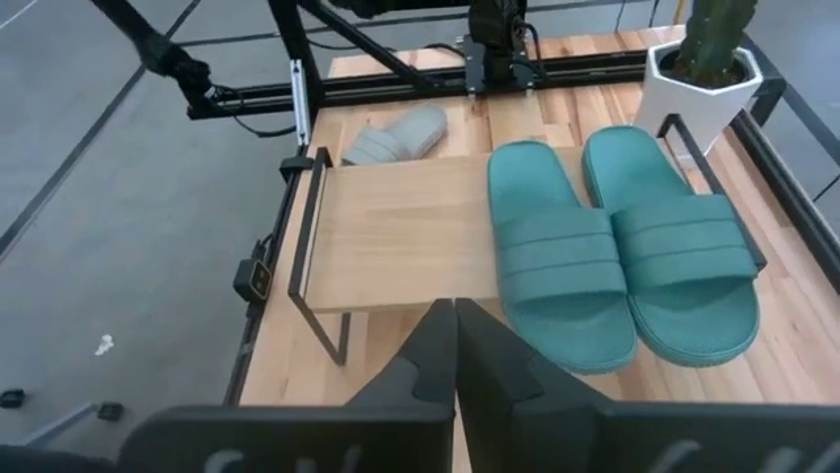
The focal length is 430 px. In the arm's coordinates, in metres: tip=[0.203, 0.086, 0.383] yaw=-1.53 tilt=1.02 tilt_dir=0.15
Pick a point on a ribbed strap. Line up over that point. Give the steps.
Ribbed strap: at (677, 234)
Where the gripper would land: below the picture
Gap right in the picture ≈ 0.170 m
Gap up in the picture ≈ 0.160 m
Picture right, in the arm's axes = (cos(yaw), sin(yaw)) = (cos(-1.53), sin(-1.53)) = (0.041, -0.999)
Picture up, in the arm's axes = (-sin(yaw), cos(yaw)) = (0.999, 0.041)
Move = gap right × picture right + gap up × picture up = 0.170 × (0.041, -0.999) + 0.160 × (0.999, 0.041) = (0.167, -0.163) m
Goal = tip + move = (0.203, 0.086) + (0.167, -0.163) = (0.370, -0.077) m
Length of the move = √(0.167² + (-0.163)²) = 0.233 m
Lined up before moving (within 0.02 m)? 0.233 ≥ 0.02, so no
